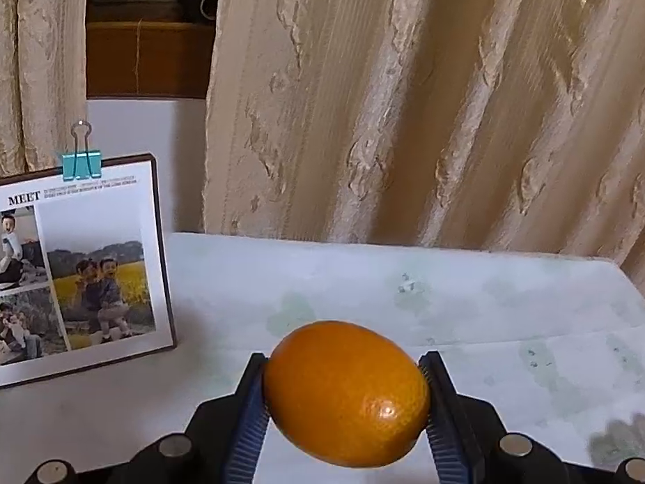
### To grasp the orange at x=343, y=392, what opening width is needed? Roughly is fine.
about 41 mm

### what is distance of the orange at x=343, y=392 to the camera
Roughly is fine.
about 93 mm

